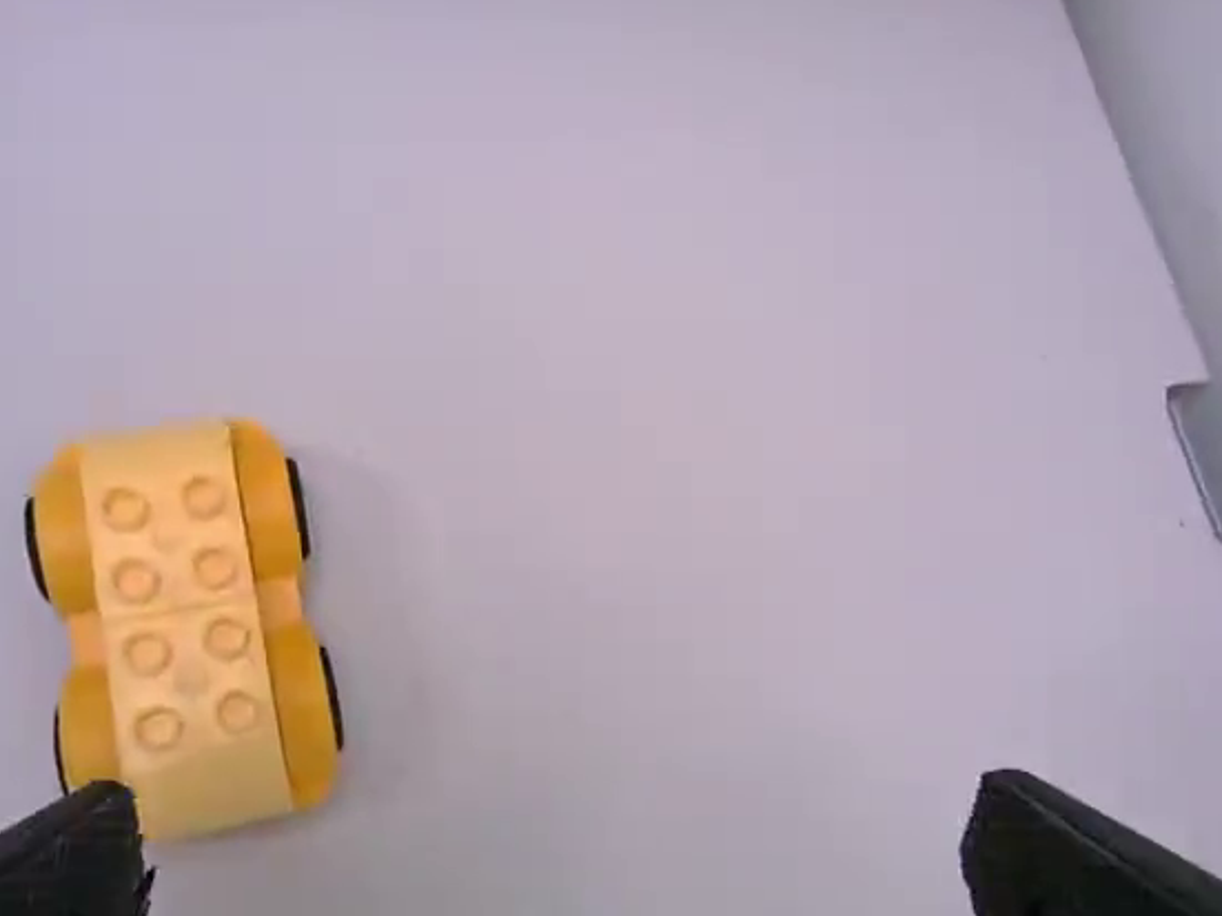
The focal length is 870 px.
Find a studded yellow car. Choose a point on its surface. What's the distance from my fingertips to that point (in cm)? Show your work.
Where the fingertips would meet: at (558, 825), depth ≈ 9.5 cm
Studded yellow car: at (167, 535), depth ≈ 18.7 cm
Ahead = object depth - fingertip depth = 18.7 - 9.5 = 9.2 cm
Right of the fingertips ≈ -8.4 cm
Down from the fingertips ≈ -2.9 cm
Straight-line distance = √(ahead² + right² + down²) = √(9.2² + (-8.4)² + (-2.9)²) = 12.8 cm
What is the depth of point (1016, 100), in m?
0.365
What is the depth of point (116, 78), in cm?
25.2
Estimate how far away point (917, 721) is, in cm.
27.4
